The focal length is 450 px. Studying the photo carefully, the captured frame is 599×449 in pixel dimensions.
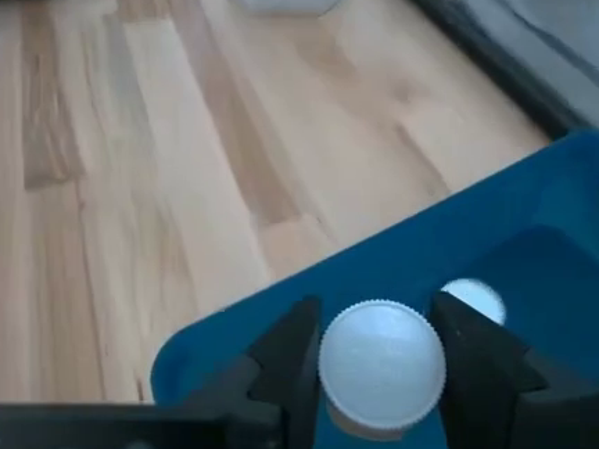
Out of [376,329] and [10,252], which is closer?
[376,329]

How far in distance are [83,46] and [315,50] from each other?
0.219 m

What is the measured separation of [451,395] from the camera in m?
0.084

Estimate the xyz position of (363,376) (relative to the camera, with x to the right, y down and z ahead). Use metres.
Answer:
(0.013, 0.030, 0.087)

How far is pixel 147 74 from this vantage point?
402mm

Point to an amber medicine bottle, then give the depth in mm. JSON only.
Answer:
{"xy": [382, 365], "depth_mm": 88}

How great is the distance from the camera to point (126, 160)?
1.095ft

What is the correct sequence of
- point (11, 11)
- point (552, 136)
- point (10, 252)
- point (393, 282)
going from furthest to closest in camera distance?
point (11, 11)
point (552, 136)
point (10, 252)
point (393, 282)

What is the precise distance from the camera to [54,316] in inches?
10.14

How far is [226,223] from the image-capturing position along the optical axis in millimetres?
296

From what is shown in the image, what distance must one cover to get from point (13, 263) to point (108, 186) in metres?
0.076

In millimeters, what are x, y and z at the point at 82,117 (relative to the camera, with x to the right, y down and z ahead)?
(-173, -86, 366)

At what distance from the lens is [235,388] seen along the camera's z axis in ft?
0.201

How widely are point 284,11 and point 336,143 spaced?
18.4 cm

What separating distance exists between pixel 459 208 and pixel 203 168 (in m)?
0.182

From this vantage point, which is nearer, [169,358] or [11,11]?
[169,358]

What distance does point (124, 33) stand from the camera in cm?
44.3

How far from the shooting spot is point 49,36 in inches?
17.39
